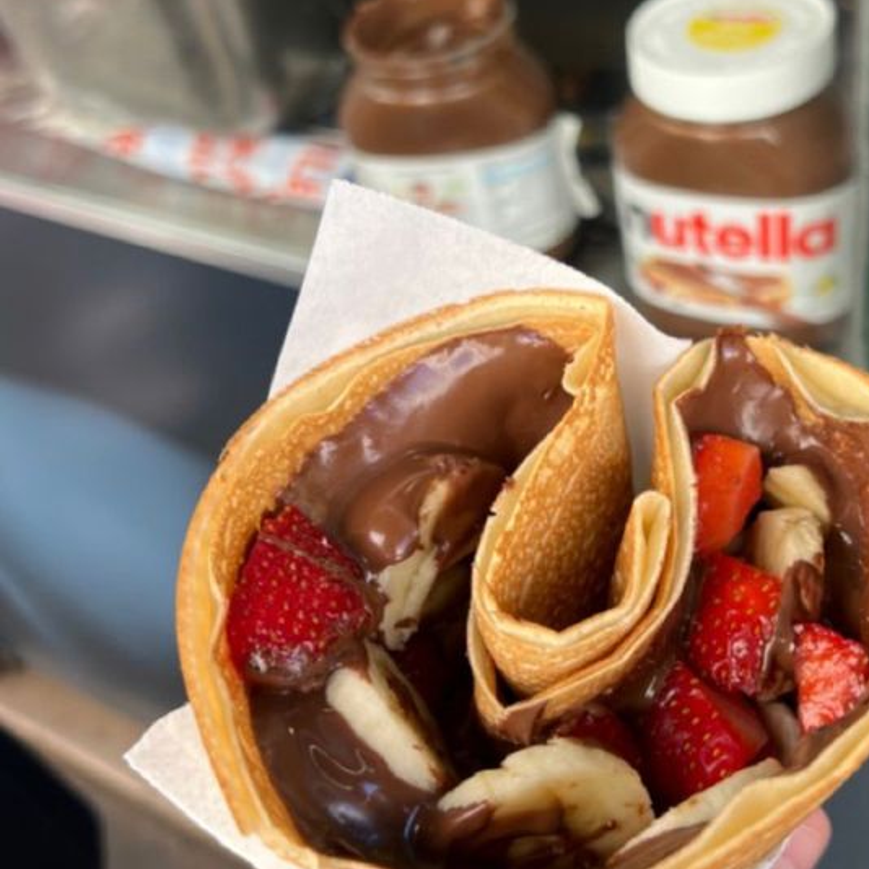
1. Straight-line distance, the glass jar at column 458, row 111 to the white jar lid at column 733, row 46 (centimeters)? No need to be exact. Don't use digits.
thirteen centimetres
